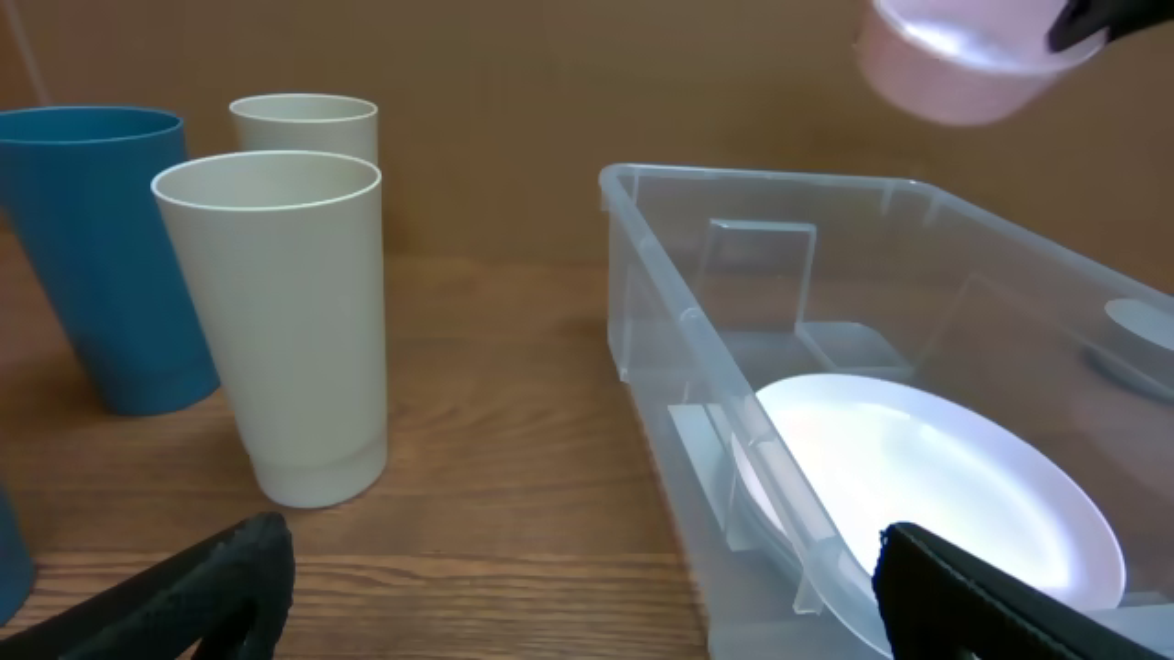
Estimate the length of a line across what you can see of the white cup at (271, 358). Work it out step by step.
True size ≈ 17.7 cm
Endpoints: (266, 153), (275, 501)
Size in the image = √((275 - 266)² + (501 - 153)²) = 348 px
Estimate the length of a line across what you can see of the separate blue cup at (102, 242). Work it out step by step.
True size ≈ 17.8 cm
Endpoints: (84, 107), (125, 414)
Size in the image = √((125 - 84)² + (414 - 107)²) = 310 px
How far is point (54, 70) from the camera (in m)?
0.505
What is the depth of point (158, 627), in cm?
6.7
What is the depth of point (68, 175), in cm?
28.0
